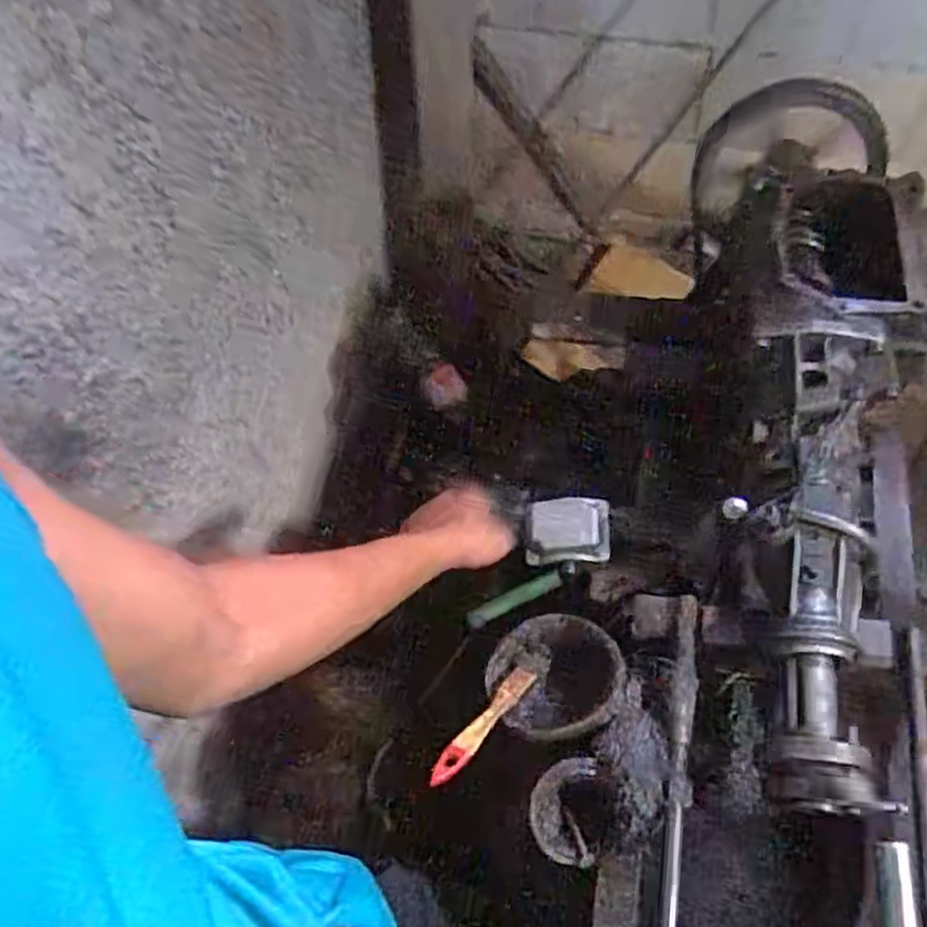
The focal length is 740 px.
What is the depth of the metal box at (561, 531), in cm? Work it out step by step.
Edges: (522, 531), (611, 531)
Real size parallel to the image plane ≈ 9.4 cm
Size in pixels = 611 − 522 = 89 px
Depth = focal length × real size / size in pixels = 740 × 9.4 / 89 = 78.2 cm
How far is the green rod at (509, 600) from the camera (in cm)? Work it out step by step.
Edges: (466, 624), (562, 574)
Real size parallel to the image plane ≈ 11.7 cm
Size in pixels = √((562 − 466)² + (624 − 574)²) = 108 px
Depth = focal length × real size / size in pixels = 740 × 11.7 / 108 = 80.2 cm
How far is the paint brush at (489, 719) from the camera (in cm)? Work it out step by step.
Edges: (531, 667), (429, 786)
Real size parallel to the image plane ≈ 14.0 cm
Size in pixels = √((531 − 429)² + (786 − 667)²) = 157 px
Depth = focal length × real size / size in pixels = 740 × 14.0 / 157 = 66.0 cm
